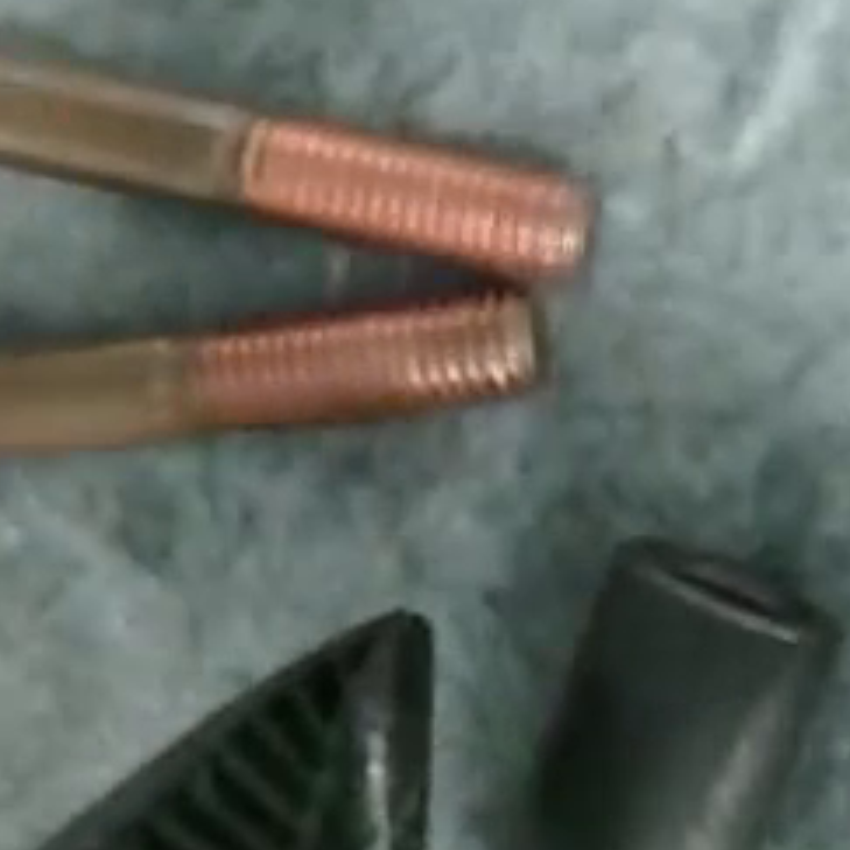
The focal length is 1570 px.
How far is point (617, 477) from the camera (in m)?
0.13
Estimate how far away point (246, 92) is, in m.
0.14
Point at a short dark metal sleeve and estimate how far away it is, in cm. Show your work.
Position in the image: (652, 788)
Endpoints: (537, 760), (759, 847)
Apparent span = √((759 - 537)² + (847 - 760)²) = 238 px
Actual span ≈ 1.8 cm
Distance = focal length · actual span / apparent span = 1570 · 1.8 / 238 = 11.9 cm
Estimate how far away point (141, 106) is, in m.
0.13
